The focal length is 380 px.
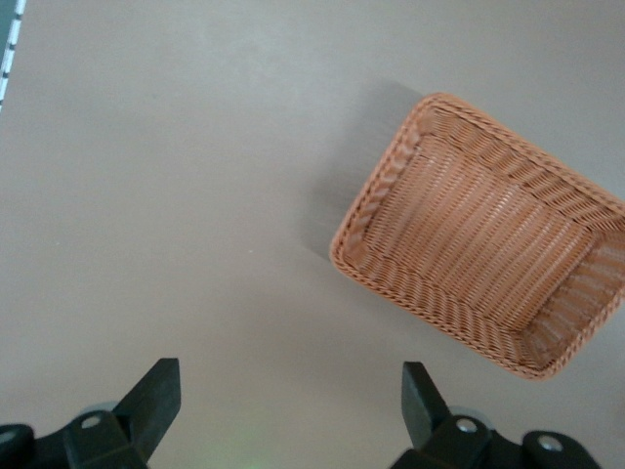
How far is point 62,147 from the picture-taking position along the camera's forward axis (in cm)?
54.1

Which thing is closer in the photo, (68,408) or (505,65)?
(505,65)

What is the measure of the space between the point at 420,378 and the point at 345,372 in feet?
1.600

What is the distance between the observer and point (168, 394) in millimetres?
140

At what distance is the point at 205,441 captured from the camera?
64.7cm

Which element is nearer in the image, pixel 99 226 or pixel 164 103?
pixel 164 103

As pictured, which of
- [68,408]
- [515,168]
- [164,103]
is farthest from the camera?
[68,408]

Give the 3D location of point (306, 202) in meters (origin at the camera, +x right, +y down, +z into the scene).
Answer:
(-0.013, -0.050, 0.530)

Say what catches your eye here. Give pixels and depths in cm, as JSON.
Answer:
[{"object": "brown basket", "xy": [381, 185], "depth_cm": 46.3}]

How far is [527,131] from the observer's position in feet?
1.583

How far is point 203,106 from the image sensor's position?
1.674 ft

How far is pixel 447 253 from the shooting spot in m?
0.523

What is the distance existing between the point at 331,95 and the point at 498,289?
1.154 ft

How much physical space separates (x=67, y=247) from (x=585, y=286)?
29.31 inches

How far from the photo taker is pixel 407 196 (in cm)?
50.8

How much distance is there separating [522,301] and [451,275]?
107mm

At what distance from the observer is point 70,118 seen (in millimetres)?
530

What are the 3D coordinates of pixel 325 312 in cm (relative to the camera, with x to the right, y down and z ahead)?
(1.5, 11.0, 56.9)
